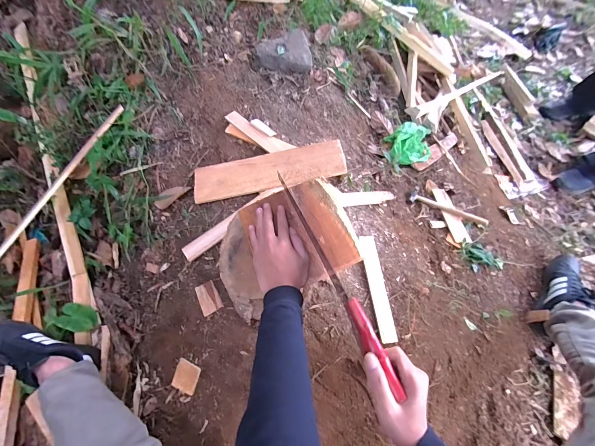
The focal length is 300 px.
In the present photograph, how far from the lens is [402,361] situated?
382 mm

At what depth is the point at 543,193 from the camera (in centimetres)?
124.7

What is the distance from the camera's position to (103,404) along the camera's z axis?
1.971 feet

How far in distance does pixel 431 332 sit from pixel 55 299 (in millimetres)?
1020

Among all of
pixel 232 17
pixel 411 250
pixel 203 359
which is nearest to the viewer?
pixel 203 359

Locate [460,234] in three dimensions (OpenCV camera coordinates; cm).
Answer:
(48.0, 3.4, 87.2)

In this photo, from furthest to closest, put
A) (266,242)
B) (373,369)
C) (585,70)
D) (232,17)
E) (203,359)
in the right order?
(585,70) → (232,17) → (203,359) → (266,242) → (373,369)

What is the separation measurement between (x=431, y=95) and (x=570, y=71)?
114.4 centimetres

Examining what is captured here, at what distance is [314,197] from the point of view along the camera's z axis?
57.6cm

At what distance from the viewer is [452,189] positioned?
100.5 centimetres

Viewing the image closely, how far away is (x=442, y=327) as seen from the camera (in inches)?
28.81

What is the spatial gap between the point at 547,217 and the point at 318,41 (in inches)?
42.04

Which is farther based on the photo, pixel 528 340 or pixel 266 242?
pixel 528 340

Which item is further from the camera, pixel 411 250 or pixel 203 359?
pixel 411 250

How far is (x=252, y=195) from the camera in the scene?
2.496 feet

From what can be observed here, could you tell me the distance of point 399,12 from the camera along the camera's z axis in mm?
1112

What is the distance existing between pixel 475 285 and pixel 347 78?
2.552ft

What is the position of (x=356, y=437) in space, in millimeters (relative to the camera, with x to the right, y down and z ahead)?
(119, 434, 598)

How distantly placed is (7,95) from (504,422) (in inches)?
76.97

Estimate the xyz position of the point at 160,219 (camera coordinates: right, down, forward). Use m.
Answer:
(-0.366, -0.009, 0.790)

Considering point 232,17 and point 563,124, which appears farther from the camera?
point 563,124

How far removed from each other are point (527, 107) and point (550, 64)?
0.495 meters

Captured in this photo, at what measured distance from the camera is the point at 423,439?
0.367 m
